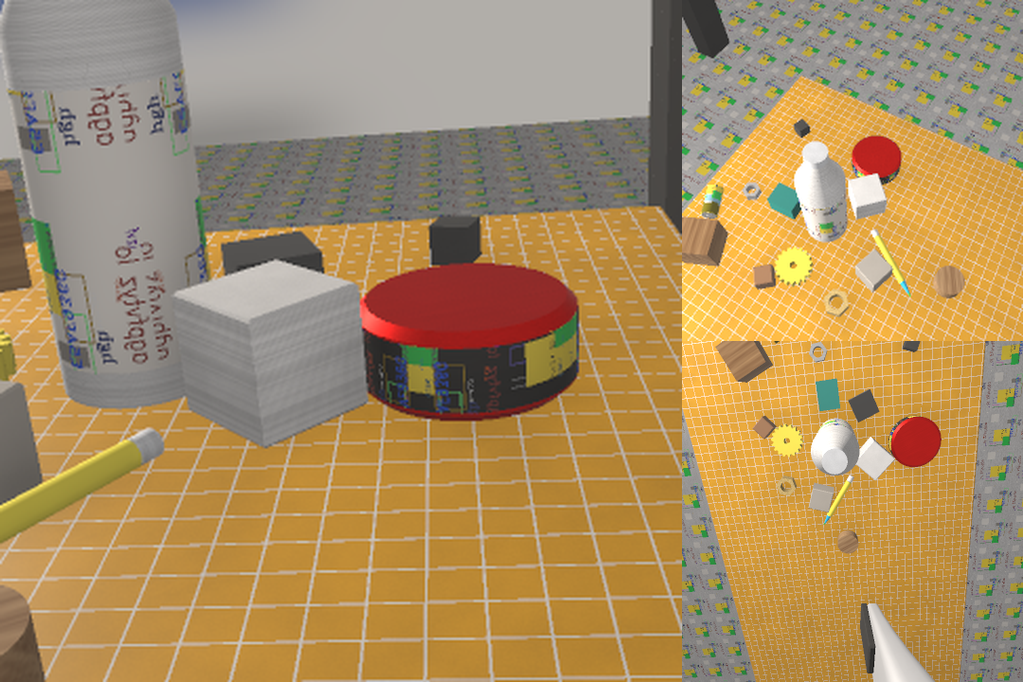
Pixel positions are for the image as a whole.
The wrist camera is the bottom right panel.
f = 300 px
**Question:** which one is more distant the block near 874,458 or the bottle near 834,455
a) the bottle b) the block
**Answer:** b) the block

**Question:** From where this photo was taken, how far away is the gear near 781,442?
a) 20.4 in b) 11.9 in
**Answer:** a) 20.4 in

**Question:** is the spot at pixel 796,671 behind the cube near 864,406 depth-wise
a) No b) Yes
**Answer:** b) Yes

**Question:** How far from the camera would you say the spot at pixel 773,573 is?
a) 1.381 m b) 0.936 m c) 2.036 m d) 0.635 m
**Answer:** d) 0.635 m

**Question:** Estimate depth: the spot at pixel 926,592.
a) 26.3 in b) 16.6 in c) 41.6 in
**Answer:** a) 26.3 in

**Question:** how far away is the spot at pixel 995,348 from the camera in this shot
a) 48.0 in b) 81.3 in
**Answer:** a) 48.0 in

